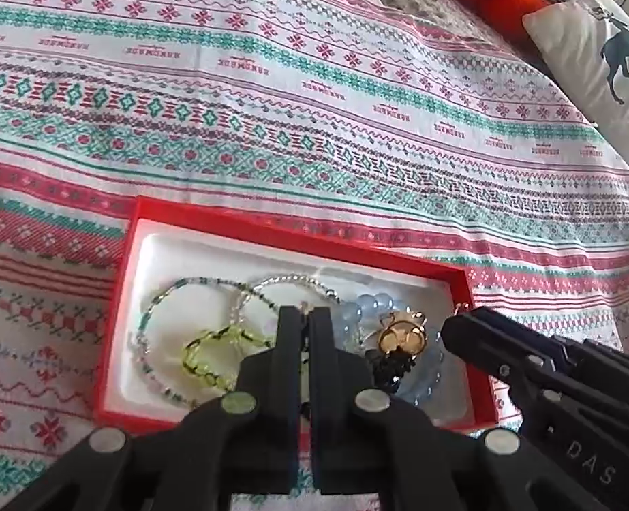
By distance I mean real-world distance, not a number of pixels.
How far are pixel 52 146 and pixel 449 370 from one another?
9.76 inches

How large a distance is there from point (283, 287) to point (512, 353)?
0.350 feet

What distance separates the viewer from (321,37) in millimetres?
347

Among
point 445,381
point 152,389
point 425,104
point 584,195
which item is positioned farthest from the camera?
point 584,195

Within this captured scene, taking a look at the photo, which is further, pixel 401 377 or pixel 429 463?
pixel 401 377

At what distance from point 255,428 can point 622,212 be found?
0.537m

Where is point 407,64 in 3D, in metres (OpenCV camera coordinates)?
(0.096, -0.191, 0.386)

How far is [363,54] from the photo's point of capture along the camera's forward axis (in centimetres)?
36.5

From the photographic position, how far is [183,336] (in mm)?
164

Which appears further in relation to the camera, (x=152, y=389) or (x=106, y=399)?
(x=152, y=389)

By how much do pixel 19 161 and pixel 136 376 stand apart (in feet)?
0.437

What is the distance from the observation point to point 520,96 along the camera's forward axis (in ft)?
1.413

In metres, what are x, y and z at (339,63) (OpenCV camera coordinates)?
(0.023, -0.173, 0.349)

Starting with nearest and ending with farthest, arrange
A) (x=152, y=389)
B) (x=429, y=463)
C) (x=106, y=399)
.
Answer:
(x=429, y=463)
(x=106, y=399)
(x=152, y=389)

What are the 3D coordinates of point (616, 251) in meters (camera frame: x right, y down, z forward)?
(0.376, 0.004, 0.425)

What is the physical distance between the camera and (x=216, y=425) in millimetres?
74

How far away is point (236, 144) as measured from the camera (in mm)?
249

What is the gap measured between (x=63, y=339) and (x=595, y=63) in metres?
0.866

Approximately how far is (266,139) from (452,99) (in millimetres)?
241

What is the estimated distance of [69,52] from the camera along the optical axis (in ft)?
0.779

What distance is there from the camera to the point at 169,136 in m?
0.232

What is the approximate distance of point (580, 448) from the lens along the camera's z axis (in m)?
0.100

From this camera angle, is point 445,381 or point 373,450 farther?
point 445,381
